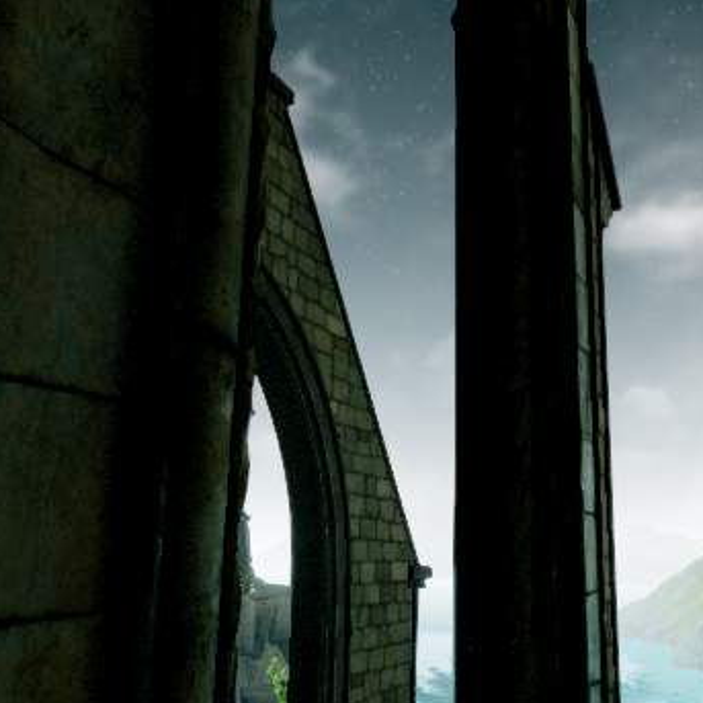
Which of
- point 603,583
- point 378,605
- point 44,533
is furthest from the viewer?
point 378,605

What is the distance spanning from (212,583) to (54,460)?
1.45 feet

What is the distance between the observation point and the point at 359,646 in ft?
27.3

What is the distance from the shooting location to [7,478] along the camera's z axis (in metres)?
1.03

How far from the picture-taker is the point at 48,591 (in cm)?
105

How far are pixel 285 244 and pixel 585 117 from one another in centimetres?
439

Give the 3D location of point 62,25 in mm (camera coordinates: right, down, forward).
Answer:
(-509, -565, 1286)

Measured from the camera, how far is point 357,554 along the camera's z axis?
8.60m

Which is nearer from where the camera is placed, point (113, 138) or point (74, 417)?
point (74, 417)

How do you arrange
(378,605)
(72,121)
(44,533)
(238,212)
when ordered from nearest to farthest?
(44,533)
(72,121)
(238,212)
(378,605)

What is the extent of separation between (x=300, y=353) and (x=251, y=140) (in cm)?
665

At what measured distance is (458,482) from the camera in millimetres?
4014

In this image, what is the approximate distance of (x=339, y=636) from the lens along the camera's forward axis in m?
8.08

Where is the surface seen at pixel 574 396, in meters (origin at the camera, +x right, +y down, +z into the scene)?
(1.31, 0.28, 3.77)

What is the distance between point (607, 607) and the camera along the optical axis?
13.5 feet

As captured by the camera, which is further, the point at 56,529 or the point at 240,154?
the point at 240,154

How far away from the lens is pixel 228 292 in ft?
5.04

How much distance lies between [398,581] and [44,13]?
9.13m

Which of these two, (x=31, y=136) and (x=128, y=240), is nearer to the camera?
(x=31, y=136)

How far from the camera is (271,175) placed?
8.38 meters

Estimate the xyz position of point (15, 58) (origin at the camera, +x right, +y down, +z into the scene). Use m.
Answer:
(-0.55, -0.47, 1.20)

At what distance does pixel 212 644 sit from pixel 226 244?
88cm

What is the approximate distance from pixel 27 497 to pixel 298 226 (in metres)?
7.81
